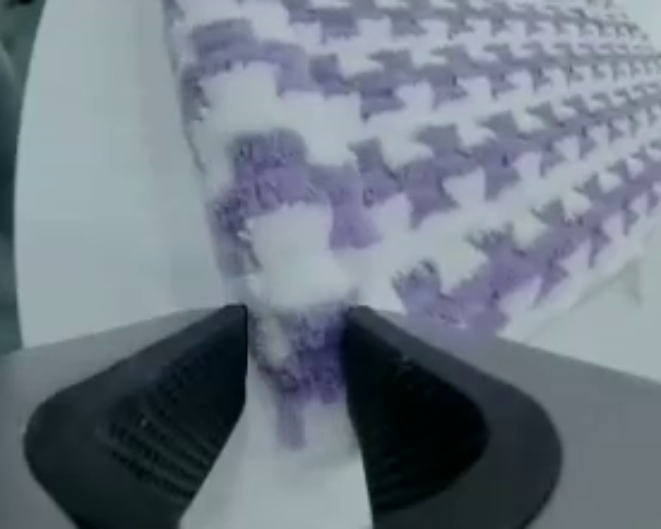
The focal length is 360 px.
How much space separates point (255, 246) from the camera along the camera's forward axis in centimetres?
11.9

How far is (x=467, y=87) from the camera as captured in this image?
0.620ft

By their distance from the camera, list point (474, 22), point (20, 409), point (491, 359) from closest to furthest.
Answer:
point (20, 409)
point (491, 359)
point (474, 22)

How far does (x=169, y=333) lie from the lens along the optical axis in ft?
0.31

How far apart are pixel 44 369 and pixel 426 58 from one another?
0.712ft

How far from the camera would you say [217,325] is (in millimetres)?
106

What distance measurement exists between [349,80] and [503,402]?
0.489 feet

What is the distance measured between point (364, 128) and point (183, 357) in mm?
120

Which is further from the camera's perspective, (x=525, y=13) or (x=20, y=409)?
(x=525, y=13)

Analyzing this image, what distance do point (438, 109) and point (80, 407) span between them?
187mm

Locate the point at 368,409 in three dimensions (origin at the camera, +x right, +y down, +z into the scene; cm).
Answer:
(1.2, 4.5, 11.6)

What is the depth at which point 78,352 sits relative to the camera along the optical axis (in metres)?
0.07

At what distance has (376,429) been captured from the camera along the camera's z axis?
11.3 centimetres

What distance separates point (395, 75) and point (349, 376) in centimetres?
14.5

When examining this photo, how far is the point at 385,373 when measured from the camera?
0.10m

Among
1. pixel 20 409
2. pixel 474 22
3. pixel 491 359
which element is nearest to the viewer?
pixel 20 409

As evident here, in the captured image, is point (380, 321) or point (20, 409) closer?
point (20, 409)

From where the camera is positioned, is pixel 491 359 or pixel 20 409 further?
pixel 491 359

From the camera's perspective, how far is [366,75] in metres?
0.17

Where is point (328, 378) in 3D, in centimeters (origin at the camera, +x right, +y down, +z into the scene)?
(0.0, 3.8, 12.8)

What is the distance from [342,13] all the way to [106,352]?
19.9 cm

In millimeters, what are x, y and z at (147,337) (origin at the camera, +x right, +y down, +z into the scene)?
(-45, 20, 89)

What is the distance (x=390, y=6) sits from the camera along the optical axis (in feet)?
0.62
